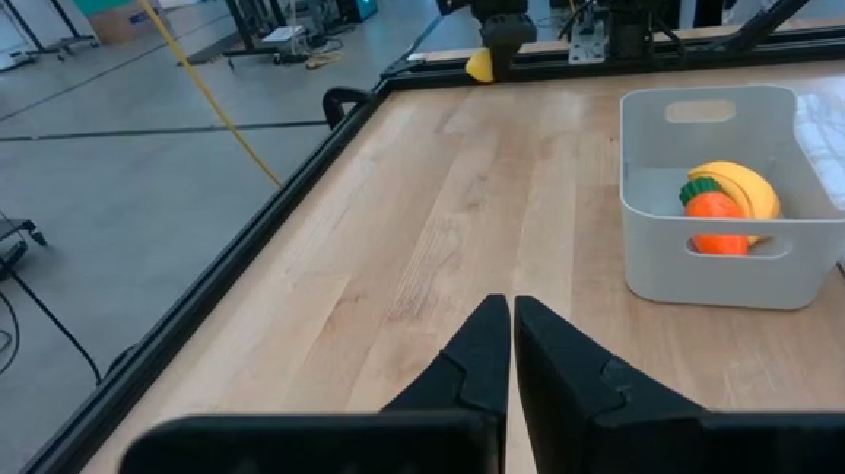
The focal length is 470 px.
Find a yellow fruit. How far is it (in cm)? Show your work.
Pixel: (747, 188)
Endpoints: (704, 164), (780, 213)
Span in pixels = √((780 − 704)² + (213 − 164)²) = 90 px
True span ≈ 6.9 cm
Depth = focal length × true span ÷ span in pixels = 470 × 6.9 ÷ 90 = 36.0 cm
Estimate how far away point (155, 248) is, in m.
2.26
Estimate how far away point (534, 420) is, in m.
0.09
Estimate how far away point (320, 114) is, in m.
3.31
